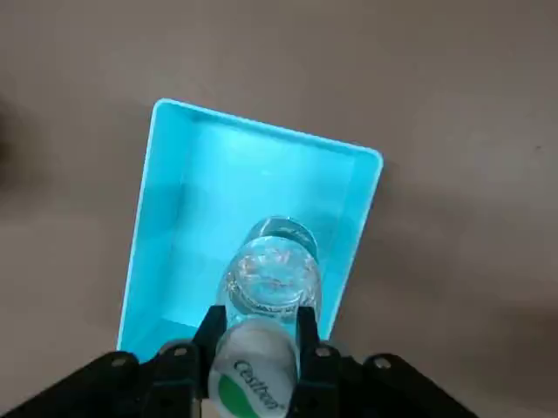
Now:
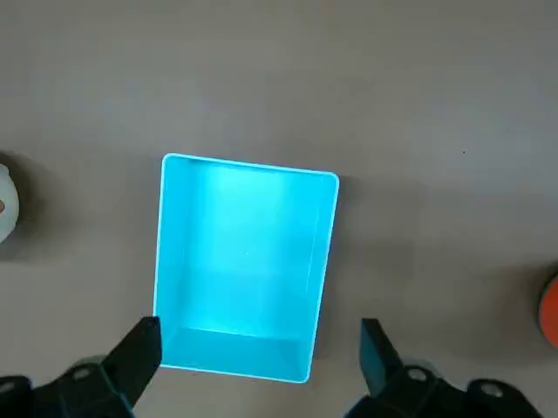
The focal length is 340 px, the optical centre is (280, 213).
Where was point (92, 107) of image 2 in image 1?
[76, 32]
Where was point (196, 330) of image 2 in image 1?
[177, 323]
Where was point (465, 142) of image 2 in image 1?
[543, 133]
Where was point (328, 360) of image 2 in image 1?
hidden
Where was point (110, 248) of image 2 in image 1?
[83, 212]
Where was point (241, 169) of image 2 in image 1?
[254, 134]
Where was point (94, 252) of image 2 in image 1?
[64, 215]
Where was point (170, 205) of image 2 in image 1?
[158, 167]
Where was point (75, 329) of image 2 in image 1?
[34, 303]
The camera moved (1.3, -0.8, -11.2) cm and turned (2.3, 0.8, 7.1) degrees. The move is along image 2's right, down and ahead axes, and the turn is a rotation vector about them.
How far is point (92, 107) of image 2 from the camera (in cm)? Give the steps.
Match in image 1: (76, 32)
Lens distortion: small
With the camera's turn undone = (76, 32) rotated by (-2.3, -0.8, -7.1) degrees = (54, 74)
Parallax in x = 54 - 92 = -38 px
Pixels from centre = 54 - 280 = -226 px
Depth = (focal length × move right - pixels from centre × move ahead) / parallax = (340 × 1.3 - (-226) × (-11.2)) / (-38) = (442 - 2531.2) / (-38) = -2089.2 / (-38) = 55.0 cm
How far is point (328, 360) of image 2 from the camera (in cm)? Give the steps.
Match in image 1: hidden, so can't triangulate
Depth by eye ≈ 61.0 cm
